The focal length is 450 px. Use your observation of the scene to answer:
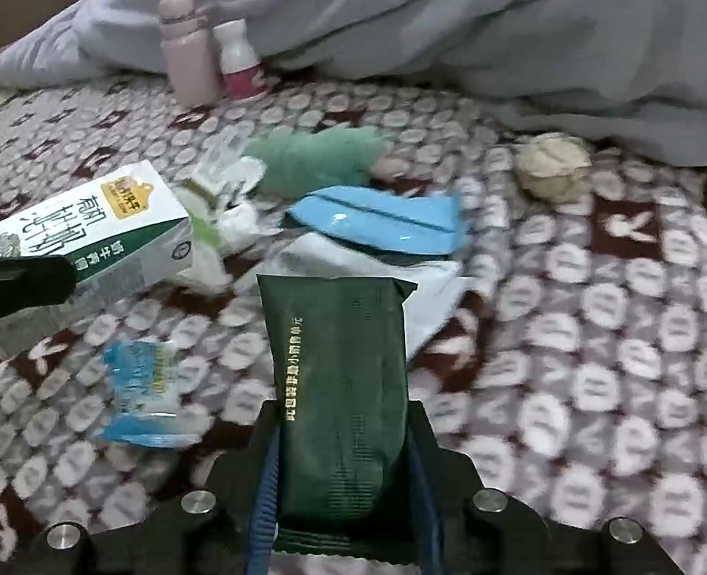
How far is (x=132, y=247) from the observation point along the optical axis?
160 mm

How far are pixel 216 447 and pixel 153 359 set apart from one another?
0.199 ft

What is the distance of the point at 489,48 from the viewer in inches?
12.65

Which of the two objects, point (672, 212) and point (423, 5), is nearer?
point (672, 212)

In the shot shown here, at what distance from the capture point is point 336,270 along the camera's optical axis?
0.789 feet

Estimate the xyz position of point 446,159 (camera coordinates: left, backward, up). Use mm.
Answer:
(-72, -337, 99)

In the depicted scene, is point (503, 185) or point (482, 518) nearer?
point (482, 518)

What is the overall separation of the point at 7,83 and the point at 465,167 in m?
1.34

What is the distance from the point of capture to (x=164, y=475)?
19.4cm

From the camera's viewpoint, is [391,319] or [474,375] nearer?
[391,319]

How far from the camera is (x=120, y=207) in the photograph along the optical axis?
161 mm

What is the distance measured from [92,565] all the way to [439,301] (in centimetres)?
18.8

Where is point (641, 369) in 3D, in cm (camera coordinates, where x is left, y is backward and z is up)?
(-14.4, -19.2, -4.0)

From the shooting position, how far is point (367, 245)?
25.7cm

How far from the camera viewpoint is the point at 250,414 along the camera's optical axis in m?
0.22

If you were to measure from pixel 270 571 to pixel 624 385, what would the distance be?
0.18 meters

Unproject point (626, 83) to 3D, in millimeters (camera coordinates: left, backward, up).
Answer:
(-194, -255, 145)

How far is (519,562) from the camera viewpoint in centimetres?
5.9

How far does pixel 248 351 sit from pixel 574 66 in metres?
0.29

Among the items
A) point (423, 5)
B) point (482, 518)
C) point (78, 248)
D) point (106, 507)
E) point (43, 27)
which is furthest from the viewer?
point (43, 27)

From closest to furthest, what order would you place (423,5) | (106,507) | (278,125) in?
1. (106,507)
2. (423,5)
3. (278,125)

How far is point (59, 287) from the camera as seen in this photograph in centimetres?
13.7

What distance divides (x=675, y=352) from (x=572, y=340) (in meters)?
0.06
